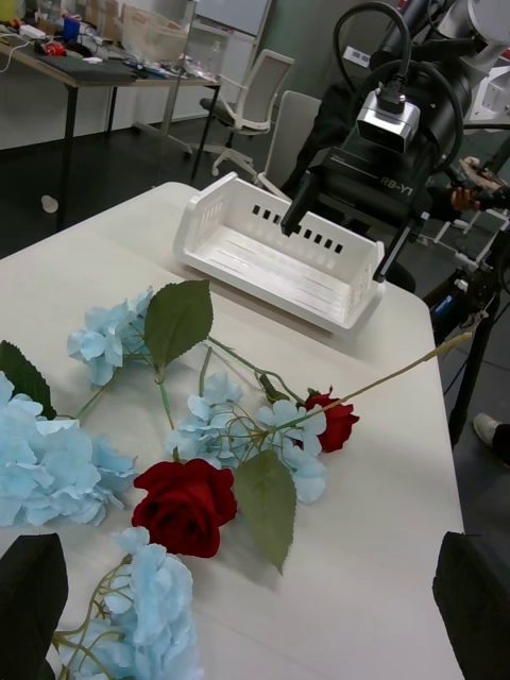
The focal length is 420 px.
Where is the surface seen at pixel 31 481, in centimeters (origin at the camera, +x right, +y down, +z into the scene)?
(-17.5, 11.2, 32.8)

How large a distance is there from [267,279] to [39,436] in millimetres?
565

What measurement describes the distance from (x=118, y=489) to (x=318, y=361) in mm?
402

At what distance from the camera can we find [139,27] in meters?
2.271

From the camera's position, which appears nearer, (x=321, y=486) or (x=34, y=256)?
(x=321, y=486)

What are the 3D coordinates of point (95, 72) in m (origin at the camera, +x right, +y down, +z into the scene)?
(-0.648, -1.104, 1.698)

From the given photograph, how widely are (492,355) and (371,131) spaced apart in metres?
2.732

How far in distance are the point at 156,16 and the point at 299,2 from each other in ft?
8.371

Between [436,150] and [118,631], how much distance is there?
1.545 ft

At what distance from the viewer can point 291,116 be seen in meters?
1.596

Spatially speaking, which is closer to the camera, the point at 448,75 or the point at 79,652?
the point at 79,652

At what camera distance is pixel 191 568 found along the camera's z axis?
0.371 meters

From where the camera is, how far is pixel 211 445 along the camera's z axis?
17.06 inches

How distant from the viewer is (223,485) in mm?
378

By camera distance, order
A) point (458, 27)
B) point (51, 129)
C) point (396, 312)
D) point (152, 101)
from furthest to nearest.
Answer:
point (152, 101)
point (51, 129)
point (396, 312)
point (458, 27)

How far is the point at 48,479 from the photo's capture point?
0.327 meters

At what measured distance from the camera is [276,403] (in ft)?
1.628

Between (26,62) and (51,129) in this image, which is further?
(51,129)

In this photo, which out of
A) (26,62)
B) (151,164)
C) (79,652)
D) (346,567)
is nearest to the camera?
(79,652)

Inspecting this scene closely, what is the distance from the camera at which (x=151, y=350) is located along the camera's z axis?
1.544 ft

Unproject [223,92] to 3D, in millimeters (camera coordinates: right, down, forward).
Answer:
(-229, -1966, 3281)

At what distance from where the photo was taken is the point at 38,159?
8.201 feet

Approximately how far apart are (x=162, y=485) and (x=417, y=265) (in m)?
3.714
